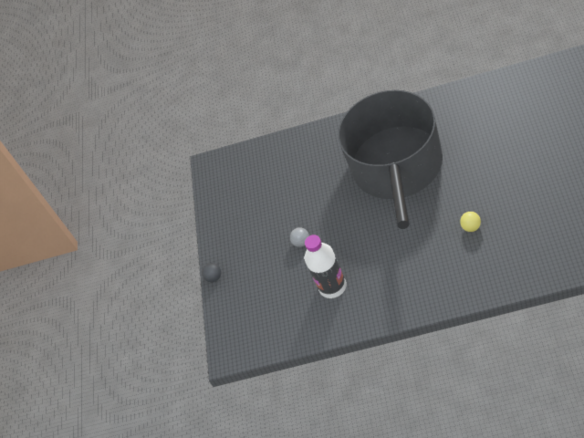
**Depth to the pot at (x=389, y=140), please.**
about 2.25 m

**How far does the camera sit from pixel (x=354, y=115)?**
about 2.20 m

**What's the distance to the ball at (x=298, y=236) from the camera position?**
about 2.12 m

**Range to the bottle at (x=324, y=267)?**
about 1.97 m

